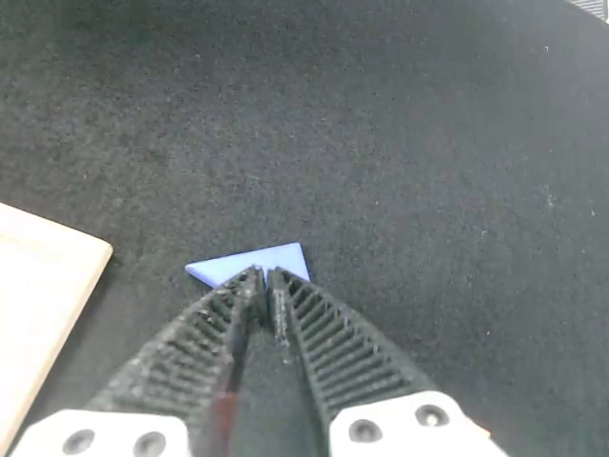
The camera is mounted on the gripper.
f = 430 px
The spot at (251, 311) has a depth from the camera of 11.9 cm.
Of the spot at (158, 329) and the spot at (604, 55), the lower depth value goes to the spot at (158, 329).
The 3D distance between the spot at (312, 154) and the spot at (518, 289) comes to 11.8 cm.
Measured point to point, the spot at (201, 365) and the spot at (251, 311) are 2.8 cm apart.
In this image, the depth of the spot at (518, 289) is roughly 20.8 cm.
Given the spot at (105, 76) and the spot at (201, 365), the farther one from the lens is the spot at (105, 76).
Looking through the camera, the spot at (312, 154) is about 21.1 cm away.
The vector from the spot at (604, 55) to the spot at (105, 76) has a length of 30.7 cm.
